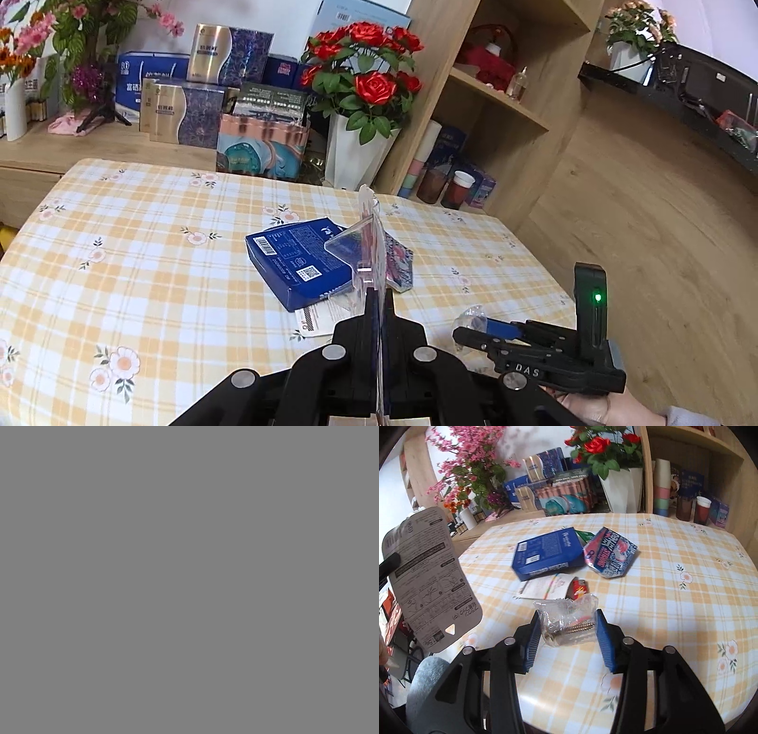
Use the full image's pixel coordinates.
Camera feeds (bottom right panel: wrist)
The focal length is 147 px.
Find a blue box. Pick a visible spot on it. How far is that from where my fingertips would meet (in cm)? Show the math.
Where the fingertips would meet: pixel (570, 617), depth ≈ 12.9 cm
Blue box: pixel (545, 553), depth ≈ 29.7 cm
Forward = object depth - fingertip depth = 29.7 - 12.9 = 16.8 cm
Right of the fingertips ≈ -5.0 cm
Down from the fingertips ≈ -8.6 cm
Straight-line distance = √(forward² + right² + down²) = √(16.8² + (-5.0)² + (-8.6)²) = 19.5 cm
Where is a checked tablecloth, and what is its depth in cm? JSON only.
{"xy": [675, 606], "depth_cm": 19.2}
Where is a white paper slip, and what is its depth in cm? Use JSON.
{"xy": [545, 588], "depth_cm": 26.0}
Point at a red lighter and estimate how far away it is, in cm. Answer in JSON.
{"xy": [579, 589], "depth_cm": 24.9}
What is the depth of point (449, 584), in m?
0.133
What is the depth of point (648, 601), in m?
0.213
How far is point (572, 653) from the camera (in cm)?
18.7
